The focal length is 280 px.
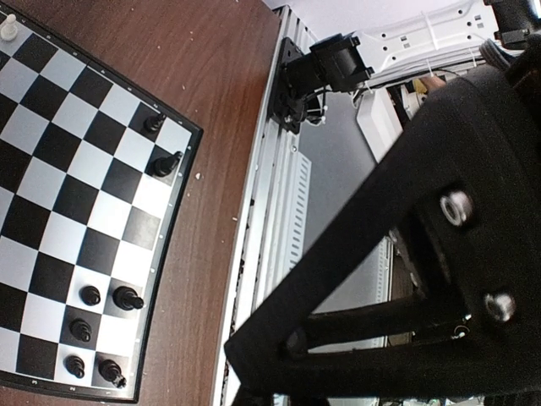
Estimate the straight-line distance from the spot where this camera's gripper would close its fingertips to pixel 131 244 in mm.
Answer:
176

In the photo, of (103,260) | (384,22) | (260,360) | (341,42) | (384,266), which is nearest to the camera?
(260,360)

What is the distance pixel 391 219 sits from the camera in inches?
1.92

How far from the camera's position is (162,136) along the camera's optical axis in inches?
9.87

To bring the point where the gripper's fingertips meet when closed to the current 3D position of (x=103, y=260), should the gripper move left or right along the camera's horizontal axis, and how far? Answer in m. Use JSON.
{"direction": "left", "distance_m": 0.140}

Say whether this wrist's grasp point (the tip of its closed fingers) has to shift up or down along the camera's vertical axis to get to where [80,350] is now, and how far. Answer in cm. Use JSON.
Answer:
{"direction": "down", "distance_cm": 5.4}

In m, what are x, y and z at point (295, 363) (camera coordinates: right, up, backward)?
(0.004, -0.035, -0.060)

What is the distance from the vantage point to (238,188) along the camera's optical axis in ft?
1.14

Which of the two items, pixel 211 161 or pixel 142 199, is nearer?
pixel 142 199

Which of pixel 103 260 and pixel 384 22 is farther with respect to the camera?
pixel 384 22

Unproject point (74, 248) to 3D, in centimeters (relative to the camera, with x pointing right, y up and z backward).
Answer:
(-15.4, -2.8, -17.7)

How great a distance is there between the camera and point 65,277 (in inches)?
6.62

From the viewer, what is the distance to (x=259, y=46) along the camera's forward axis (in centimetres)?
41.3

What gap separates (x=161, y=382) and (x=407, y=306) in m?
0.25

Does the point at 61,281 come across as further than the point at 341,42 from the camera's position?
No

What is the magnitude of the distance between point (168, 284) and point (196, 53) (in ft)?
0.90

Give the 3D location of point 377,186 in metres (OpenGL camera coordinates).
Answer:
(0.018, 0.005, -0.050)

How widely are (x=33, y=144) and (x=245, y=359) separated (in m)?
0.22

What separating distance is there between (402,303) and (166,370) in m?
0.24

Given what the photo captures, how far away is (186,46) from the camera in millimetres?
300

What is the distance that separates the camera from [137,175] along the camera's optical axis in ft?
0.74

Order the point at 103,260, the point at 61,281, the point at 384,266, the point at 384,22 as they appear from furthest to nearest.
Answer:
the point at 384,266, the point at 384,22, the point at 103,260, the point at 61,281

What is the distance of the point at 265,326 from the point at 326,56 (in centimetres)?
39.6

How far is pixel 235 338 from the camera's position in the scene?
0.07 m

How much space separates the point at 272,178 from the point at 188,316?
218mm

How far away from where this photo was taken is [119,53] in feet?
0.76

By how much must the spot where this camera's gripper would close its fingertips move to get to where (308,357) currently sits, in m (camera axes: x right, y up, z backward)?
(0.006, 0.018, 0.031)
